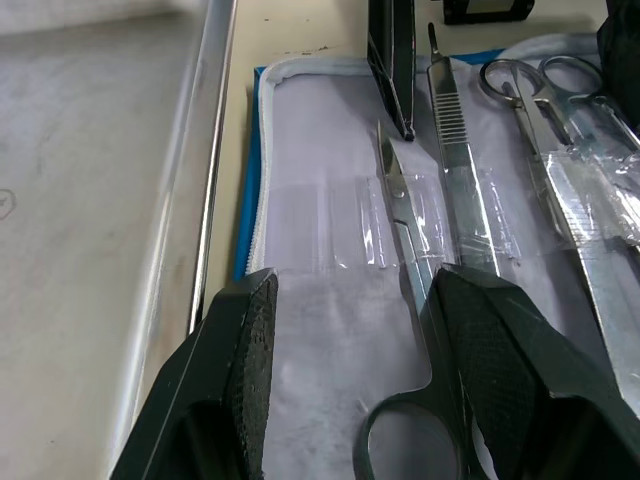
**Question:** Check which of point (540, 281) and point (338, 87) is farther from the camera.
(A) point (338, 87)
(B) point (540, 281)
**Answer:** A

**Question:** Figure out the depth difference between point (57, 32) and the closer point (51, 290)
(A) 88 millimetres
(B) 20 millimetres
(C) 42 millimetres
(D) 9 millimetres
**Answer:** A

**Question:** Please report the distance between the lens and point (163, 205).
(A) 138 millimetres
(B) 89 millimetres
**Answer:** A

**Question:** How far away does point (348, 176) sit from the point where this was shot?
(A) 854 millimetres
(B) 124 millimetres
(C) 236 millimetres
(D) 450 millimetres
**Answer:** B

**Question:** Estimate depth: point (448, 85).
(A) 98 millimetres
(B) 140 millimetres
**Answer:** B

**Question:** In three-dimensional space, how far apart are point (51, 290) and point (338, 87)?
(A) 80 millimetres
(B) 122 millimetres
**Answer:** B

